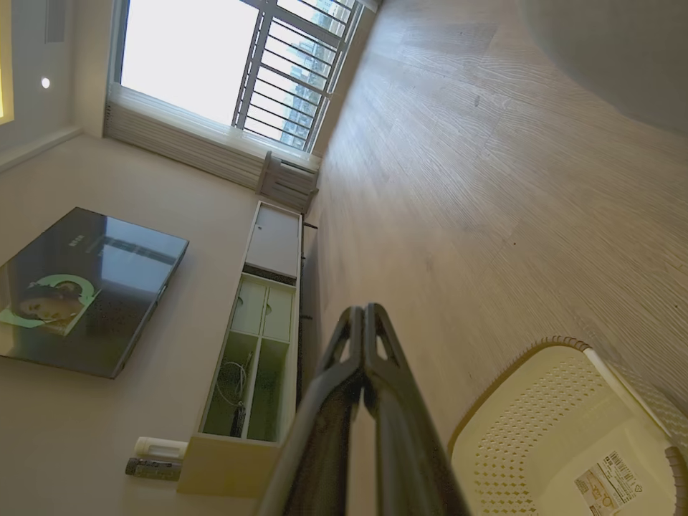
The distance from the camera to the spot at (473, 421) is 48.9 cm.
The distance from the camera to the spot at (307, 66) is 372.3 cm.
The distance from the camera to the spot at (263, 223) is 259.3 cm.
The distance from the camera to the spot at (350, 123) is 288.9 cm.
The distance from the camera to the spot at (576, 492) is 46.7 cm.
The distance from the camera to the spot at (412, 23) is 196.8 cm.
